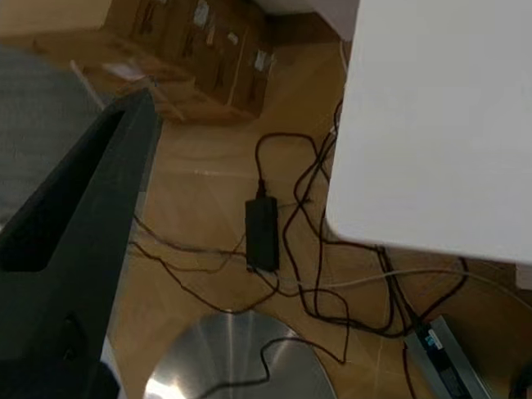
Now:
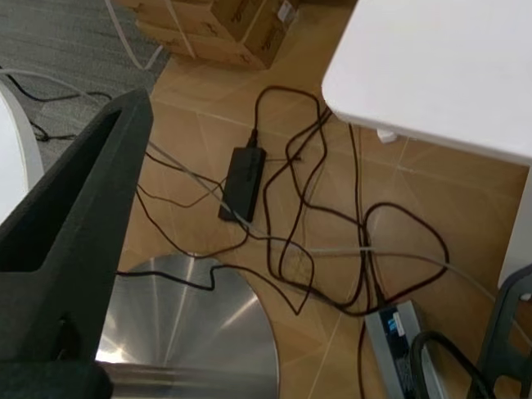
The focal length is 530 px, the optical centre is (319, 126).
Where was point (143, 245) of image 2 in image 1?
[183, 310]
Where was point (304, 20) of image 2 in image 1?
[280, 62]
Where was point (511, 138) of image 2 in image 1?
[499, 241]
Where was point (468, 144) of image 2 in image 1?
[459, 255]
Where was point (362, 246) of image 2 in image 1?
[386, 271]
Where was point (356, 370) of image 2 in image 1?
[407, 387]
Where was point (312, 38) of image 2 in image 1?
[292, 79]
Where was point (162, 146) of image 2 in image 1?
[178, 212]
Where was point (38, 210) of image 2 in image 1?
on the gripper
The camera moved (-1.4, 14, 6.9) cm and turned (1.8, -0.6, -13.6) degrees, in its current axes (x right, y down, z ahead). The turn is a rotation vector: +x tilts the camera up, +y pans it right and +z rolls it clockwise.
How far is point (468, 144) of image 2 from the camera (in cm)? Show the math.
Match in image 1: (459, 255)
Lens distortion: small
With the camera's turn undone = (459, 255) rotated by (-1.8, 0.6, 13.6) degrees = (430, 303)
Parallax in y = 303 - 144 = 159 px
Pixels from centre = 303 - 126 = 177 px
Depth = (focal length · move down - pixels from centre · move ahead) / parallax = (530 · 14 - 177 · 6.9) / 159 = (7420 - 1221.3) / 159 = 6198.7 / 159 = 39.0 cm
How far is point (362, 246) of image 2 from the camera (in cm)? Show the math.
Match in image 1: (386, 271)
Lens distortion: small
With the camera's turn undone = (386, 271) rotated by (-1.8, 0.6, 13.6) degrees = (354, 302)
Parallax in y = 302 - 246 = 56 px
Pixels from centre = 302 - 126 = 176 px
Depth = (focal length · move down - pixels from centre · move ahead) / parallax = (530 · 14 - 176 · 6.9) / 56 = (7420 - 1214.4) / 56 = 6205.6 / 56 = 110.8 cm
